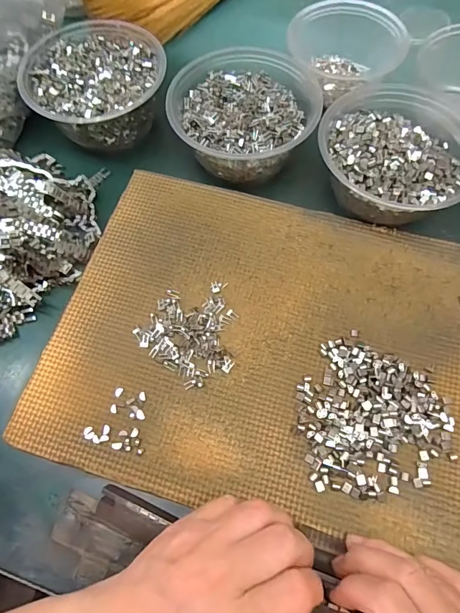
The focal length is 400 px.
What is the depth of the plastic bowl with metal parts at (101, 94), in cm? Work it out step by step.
Endpoints: (16, 78), (164, 78)
Real span ≈ 15.1 cm
Span in pixels = 164 - 16 = 148 px
Distance = focal length × real span / span in pixels = 400 × 15.1 / 148 = 40.8 cm
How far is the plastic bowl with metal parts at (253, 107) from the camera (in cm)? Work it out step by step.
Endpoints: (164, 108), (322, 108)
Real span ≈ 15.3 cm
Span in pixels = 322 - 164 = 158 px
Distance = focal length × real span / span in pixels = 400 × 15.3 / 158 = 38.7 cm
